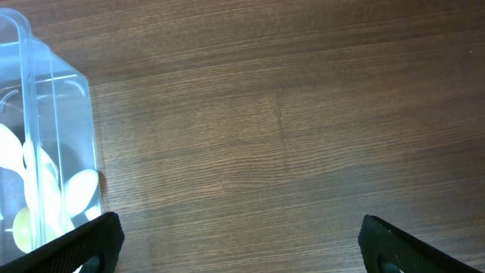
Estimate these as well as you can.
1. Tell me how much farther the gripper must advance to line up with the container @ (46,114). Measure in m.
Around 0.189 m forward.
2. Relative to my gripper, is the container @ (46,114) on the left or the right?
Left!
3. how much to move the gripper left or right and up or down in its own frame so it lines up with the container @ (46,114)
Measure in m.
Move the gripper 0.223 m left and 0.023 m down.
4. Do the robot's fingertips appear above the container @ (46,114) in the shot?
No.
